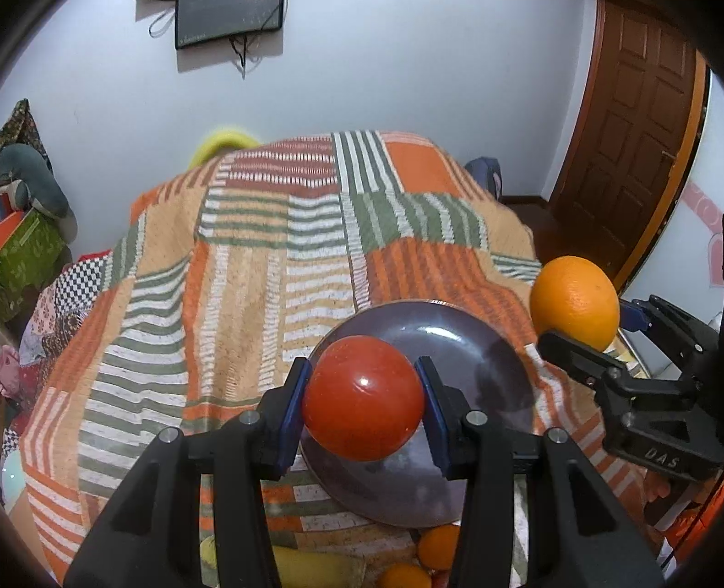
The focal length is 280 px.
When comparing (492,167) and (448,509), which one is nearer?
(448,509)

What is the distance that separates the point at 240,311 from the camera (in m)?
0.26

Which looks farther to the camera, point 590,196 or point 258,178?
point 590,196

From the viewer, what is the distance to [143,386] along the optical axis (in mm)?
203

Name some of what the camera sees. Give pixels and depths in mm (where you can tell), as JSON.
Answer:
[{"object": "dark purple plate", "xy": [492, 359], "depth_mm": 224}, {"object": "orange", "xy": [574, 309], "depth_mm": 110}, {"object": "brown door", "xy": [634, 135]}, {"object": "striped blanket", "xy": [254, 281], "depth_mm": 291}, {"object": "red tomato", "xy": [362, 398], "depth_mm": 83}]

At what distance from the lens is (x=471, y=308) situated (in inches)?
11.09

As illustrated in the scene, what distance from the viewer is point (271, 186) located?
37.5 centimetres

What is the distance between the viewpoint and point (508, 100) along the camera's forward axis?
1119 mm

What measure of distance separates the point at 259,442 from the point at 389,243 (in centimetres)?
29.7

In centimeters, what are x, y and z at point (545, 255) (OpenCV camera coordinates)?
(107.4, -22.7, 138.9)

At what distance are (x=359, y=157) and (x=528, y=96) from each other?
147.3 cm

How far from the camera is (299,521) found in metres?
0.14

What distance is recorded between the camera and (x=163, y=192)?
0.34m

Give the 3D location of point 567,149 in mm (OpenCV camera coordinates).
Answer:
(1433, -1008, 1383)

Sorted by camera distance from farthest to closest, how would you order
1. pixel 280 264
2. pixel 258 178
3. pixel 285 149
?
1. pixel 285 149
2. pixel 258 178
3. pixel 280 264

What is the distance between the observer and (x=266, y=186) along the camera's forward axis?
372mm

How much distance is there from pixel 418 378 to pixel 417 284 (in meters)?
0.22

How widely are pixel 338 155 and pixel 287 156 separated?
0.09 m
